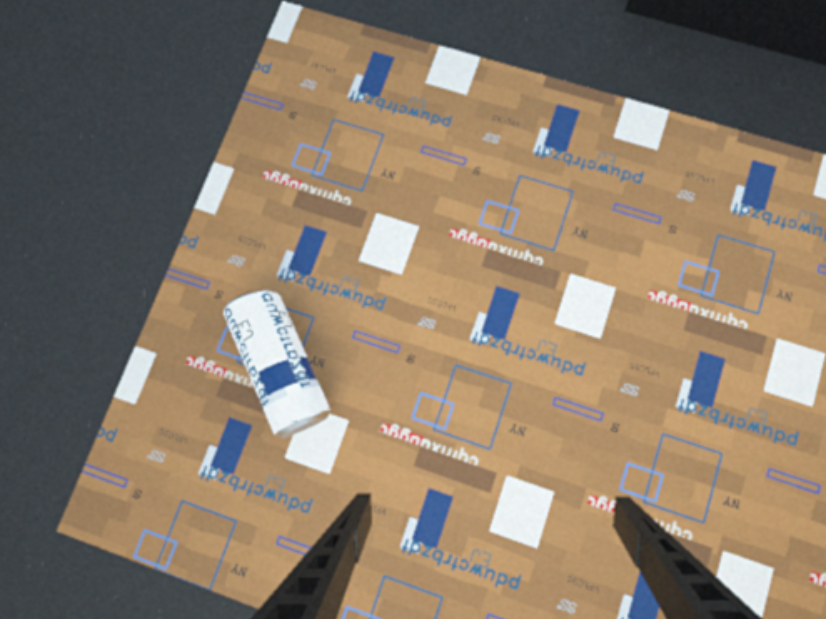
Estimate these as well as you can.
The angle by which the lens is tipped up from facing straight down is 15 deg.
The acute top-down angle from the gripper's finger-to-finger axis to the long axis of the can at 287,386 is 63 deg.
